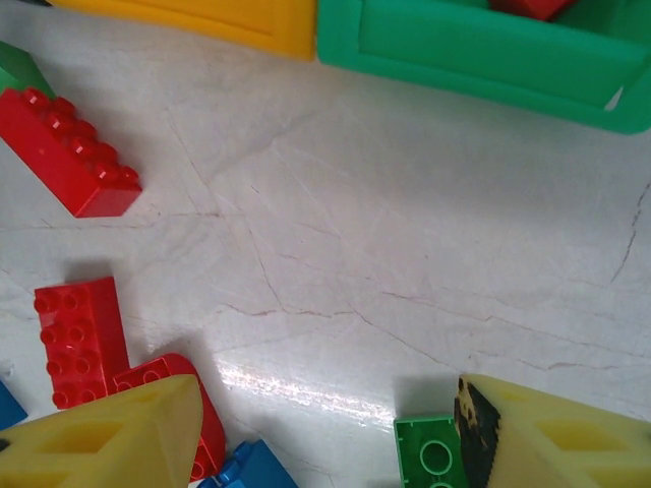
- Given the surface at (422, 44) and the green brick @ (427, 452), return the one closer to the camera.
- the surface at (422, 44)
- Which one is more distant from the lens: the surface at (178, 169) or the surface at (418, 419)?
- the surface at (178, 169)
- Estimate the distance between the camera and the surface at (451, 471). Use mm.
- 166 millimeters
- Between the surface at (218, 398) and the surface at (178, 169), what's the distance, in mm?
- 120 millimeters
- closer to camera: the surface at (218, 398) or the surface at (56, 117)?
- the surface at (56, 117)
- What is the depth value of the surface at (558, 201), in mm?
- 172 millimeters
